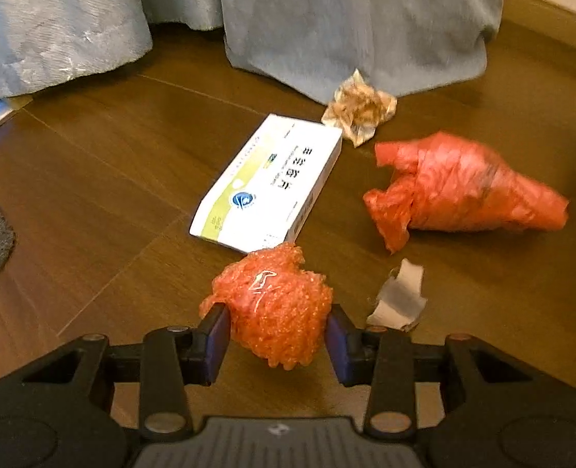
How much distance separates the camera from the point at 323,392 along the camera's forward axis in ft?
0.700

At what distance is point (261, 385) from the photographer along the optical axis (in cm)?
21.8

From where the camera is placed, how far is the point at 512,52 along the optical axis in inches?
19.29

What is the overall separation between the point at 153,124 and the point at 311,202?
0.699ft

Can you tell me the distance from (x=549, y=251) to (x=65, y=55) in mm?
575

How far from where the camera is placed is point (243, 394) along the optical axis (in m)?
0.215

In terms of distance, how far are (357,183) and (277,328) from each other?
19.7 cm

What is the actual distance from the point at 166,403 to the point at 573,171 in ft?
1.368

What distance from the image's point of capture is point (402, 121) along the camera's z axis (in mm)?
373

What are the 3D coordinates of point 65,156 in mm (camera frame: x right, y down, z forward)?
(-244, -83, 371)

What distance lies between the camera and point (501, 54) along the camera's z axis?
484mm

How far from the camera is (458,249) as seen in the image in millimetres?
270

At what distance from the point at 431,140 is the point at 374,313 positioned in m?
0.125

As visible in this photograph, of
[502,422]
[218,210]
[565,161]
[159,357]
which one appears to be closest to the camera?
[502,422]

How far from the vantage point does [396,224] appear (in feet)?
0.835

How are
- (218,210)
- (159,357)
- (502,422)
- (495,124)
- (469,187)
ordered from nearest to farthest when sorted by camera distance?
(502,422) → (159,357) → (469,187) → (218,210) → (495,124)

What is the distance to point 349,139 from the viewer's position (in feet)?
1.154

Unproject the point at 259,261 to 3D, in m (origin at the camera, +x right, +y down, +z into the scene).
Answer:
(-0.013, 0.012, 0.170)

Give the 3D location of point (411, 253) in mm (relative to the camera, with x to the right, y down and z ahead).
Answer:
(89, 15, 271)

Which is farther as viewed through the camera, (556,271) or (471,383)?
(556,271)

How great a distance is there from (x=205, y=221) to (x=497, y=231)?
0.226 m

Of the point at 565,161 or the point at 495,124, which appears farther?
the point at 495,124
